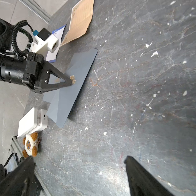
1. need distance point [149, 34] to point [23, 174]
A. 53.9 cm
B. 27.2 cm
B
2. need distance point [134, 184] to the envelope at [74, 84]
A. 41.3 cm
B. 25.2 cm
B
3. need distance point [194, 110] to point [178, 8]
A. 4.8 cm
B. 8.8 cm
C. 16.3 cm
C
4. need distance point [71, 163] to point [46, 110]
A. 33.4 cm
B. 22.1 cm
B
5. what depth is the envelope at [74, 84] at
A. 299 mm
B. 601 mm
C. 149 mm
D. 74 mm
A
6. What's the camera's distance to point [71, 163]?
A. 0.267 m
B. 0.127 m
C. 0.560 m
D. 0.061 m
A
